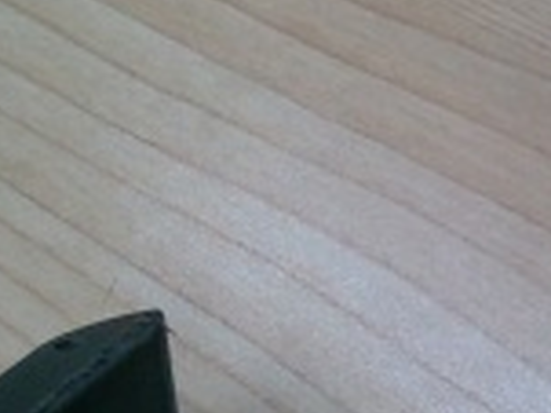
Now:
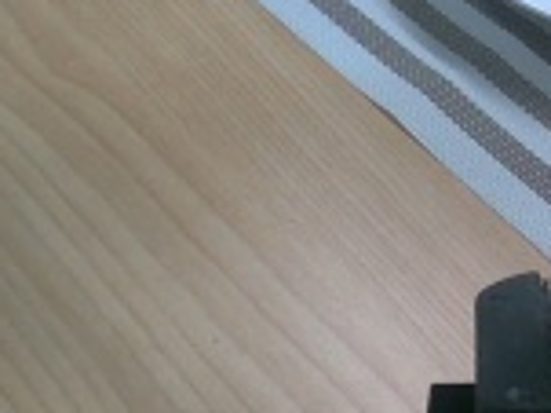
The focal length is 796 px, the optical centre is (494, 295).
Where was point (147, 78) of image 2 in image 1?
out of view
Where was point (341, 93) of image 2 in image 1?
out of view
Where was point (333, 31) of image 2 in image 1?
out of view
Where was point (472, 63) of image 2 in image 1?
out of view
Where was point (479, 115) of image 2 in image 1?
out of view
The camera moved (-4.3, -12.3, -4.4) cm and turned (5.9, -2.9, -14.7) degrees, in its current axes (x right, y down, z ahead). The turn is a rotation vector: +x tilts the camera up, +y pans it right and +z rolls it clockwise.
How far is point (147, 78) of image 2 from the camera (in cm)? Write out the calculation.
Same point in image 1: out of view, so can't triangulate
Estimated depth: about 26.6 cm
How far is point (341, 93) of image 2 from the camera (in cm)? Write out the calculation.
Same point in image 1: out of view, so can't triangulate
Estimated depth: about 26.8 cm
